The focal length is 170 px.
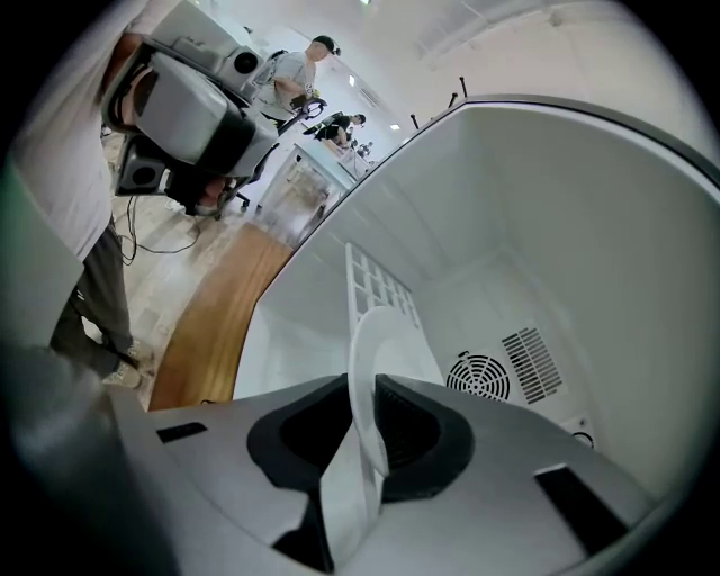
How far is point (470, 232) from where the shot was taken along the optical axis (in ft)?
0.700

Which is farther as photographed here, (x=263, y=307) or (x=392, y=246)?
(x=263, y=307)

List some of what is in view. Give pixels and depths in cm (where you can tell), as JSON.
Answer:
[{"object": "white plate", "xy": [377, 349]}, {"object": "round fan grille", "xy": [478, 378], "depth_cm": 18.9}]

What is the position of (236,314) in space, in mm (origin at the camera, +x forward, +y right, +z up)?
(275, -234, -49)

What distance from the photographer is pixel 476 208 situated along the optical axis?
7.32 inches

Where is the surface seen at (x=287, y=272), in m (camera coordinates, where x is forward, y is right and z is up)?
(0.237, -0.109, 0.022)

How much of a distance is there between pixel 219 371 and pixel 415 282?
0.353m

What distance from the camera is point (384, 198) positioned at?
0.583 ft

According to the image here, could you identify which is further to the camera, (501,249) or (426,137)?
(501,249)

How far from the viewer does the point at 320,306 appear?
0.946ft

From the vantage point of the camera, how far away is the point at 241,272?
1.071 ft

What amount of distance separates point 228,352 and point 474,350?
15.04 inches

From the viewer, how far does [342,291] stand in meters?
0.271

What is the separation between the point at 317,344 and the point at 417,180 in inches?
12.66

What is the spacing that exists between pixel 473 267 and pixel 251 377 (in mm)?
381

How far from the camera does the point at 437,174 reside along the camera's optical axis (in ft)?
0.518

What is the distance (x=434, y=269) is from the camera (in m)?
0.264

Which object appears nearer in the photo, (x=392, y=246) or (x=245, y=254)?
(x=392, y=246)
